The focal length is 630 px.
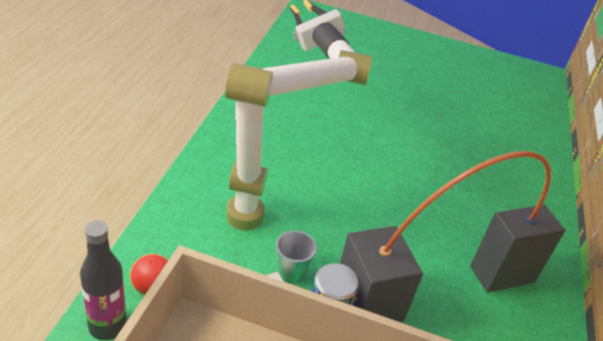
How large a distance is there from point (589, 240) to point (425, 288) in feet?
1.234

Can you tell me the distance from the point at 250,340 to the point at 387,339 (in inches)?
9.01

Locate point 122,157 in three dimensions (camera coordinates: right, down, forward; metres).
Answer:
(-0.639, -0.047, 2.282)

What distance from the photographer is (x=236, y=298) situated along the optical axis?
1.045m

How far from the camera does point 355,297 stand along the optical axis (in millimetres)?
1026

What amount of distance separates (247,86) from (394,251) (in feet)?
1.222

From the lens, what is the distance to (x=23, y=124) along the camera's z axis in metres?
2.342

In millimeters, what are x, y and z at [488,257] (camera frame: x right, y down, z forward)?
(351, 163, 1167)

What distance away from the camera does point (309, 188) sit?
4.408ft

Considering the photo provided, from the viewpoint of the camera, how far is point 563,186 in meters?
1.460

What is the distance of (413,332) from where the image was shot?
95.9 cm

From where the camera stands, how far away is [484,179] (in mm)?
1439

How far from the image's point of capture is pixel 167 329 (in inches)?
41.20

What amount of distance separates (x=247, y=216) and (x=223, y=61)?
5.682ft

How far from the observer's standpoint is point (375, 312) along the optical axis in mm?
1063

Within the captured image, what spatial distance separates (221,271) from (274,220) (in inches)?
10.41

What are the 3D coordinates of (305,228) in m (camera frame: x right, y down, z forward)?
(0.008, 0.116, 1.255)
